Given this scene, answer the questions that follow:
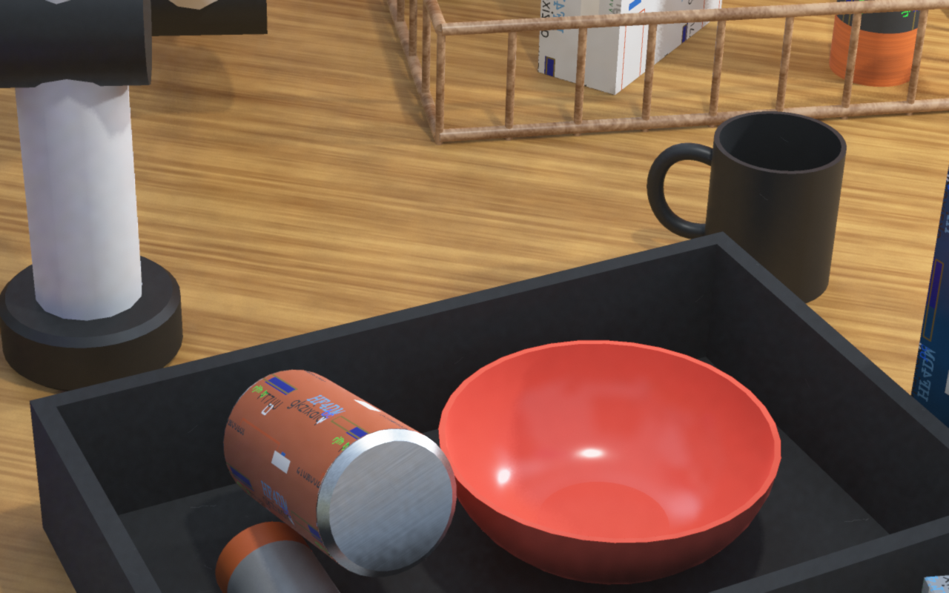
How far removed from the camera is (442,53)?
1336mm

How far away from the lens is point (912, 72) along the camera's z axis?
4.616ft

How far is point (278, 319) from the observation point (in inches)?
46.96

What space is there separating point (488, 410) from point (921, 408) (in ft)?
0.688

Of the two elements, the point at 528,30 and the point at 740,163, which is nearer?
the point at 740,163

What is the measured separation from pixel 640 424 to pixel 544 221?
0.247 metres

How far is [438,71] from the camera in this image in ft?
4.407

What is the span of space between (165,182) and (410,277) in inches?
7.35

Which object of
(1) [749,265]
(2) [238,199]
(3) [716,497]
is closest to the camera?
(3) [716,497]

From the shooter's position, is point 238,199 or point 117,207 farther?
point 238,199

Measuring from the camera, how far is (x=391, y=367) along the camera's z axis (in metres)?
1.068

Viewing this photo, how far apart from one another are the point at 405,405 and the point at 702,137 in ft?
1.278

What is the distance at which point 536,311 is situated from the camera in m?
1.094

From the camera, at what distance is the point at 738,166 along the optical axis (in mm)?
1179

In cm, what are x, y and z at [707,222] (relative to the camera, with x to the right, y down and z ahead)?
(13.4, -4.2, 122.4)

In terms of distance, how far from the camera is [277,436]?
95.0 centimetres

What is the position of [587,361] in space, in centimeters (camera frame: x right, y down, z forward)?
(5.7, 3.3, 107.6)

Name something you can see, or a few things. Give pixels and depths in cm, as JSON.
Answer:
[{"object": "can", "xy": [340, 472], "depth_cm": 89.8}, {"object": "mug", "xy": [764, 199], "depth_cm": 117.9}]
